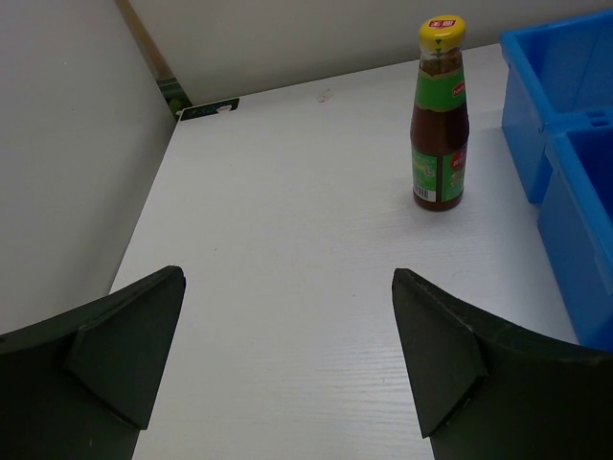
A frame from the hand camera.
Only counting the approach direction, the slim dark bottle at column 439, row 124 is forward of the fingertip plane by 0.198 meters.
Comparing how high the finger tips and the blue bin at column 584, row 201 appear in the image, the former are lower.
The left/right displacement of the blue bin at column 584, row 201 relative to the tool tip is 0.195 meters right.
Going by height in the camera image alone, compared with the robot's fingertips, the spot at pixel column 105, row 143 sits higher.
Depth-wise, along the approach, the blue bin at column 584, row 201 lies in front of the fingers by 0.093 meters.
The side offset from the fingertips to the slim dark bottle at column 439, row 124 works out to 0.125 meters right.
